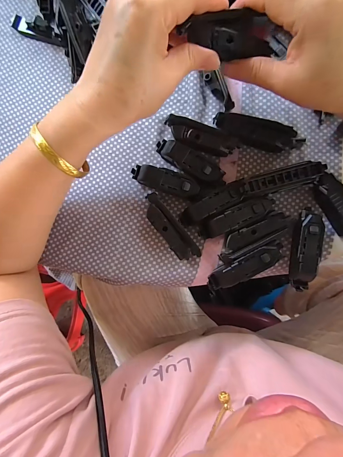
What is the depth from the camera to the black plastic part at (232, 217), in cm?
25.0
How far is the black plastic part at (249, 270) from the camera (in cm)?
24.7
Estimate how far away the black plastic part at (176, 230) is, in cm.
25.6
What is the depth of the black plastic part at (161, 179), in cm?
25.8
